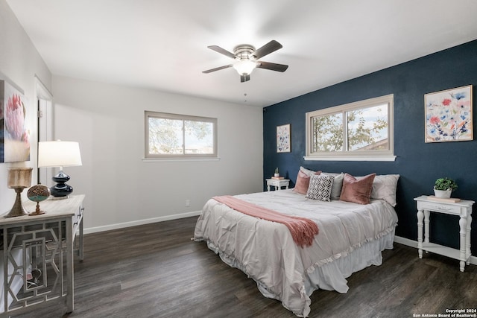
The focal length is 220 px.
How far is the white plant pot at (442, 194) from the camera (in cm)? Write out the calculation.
Opposite edges: (434, 193), (451, 194)
True size ≈ 19.7 cm
Size in pixels = √((451 - 434)² + (194 - 193)²) = 17 px
Depth = focal length × true size / size in pixels = 220 × 19.7 / 17 = 254.9 cm
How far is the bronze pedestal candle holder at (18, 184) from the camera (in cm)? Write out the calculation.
Opposite edges: (20, 166), (17, 216)
True size ≈ 37.7 cm
Size in pixels = √((20 - 17)² + (216 - 166)²) = 50 px
Depth = focal length × true size / size in pixels = 220 × 37.7 / 50 = 165.9 cm
